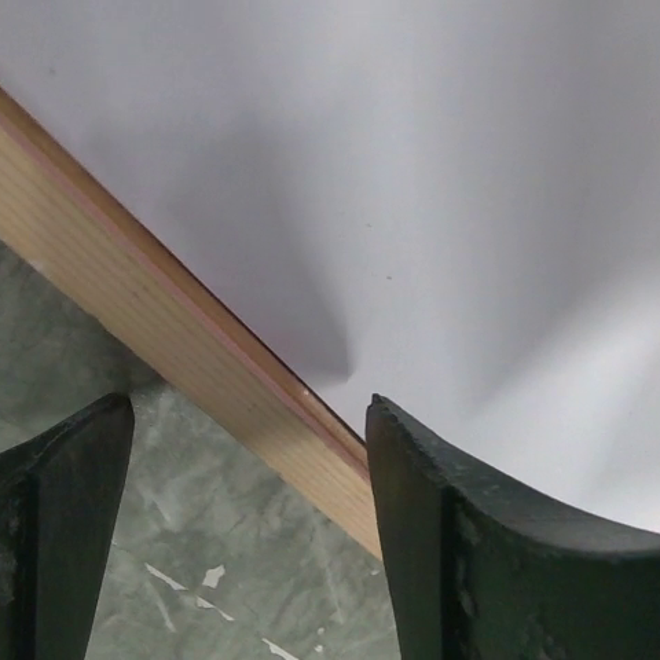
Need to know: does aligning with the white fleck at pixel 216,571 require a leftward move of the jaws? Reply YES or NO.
YES
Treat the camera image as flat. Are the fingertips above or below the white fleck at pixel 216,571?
above
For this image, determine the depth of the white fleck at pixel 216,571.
7.2 in
